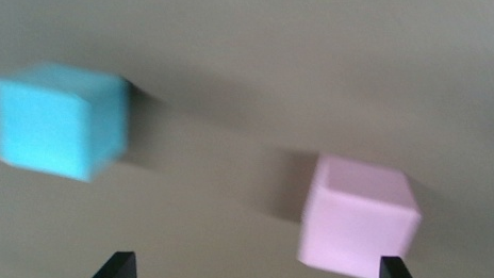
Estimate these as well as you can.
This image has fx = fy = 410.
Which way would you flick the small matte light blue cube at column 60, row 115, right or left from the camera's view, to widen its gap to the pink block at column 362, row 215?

left

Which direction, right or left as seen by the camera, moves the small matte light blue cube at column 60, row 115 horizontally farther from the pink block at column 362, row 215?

left

